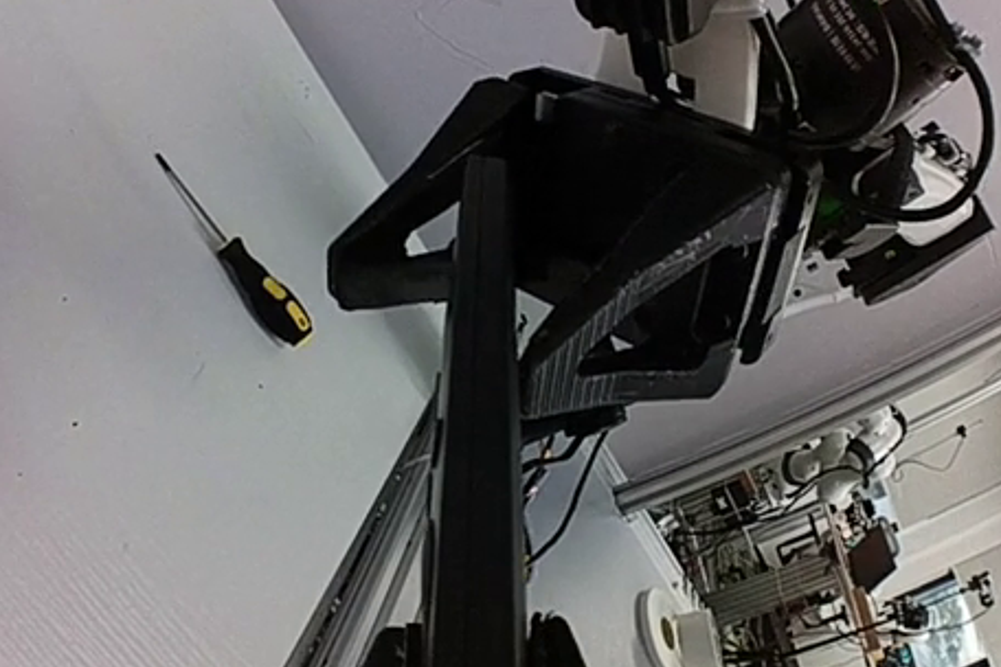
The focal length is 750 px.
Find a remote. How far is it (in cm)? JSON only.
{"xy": [486, 485], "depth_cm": 9.0}
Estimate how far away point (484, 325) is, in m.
0.118
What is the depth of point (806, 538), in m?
2.898
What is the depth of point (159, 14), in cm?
52.8
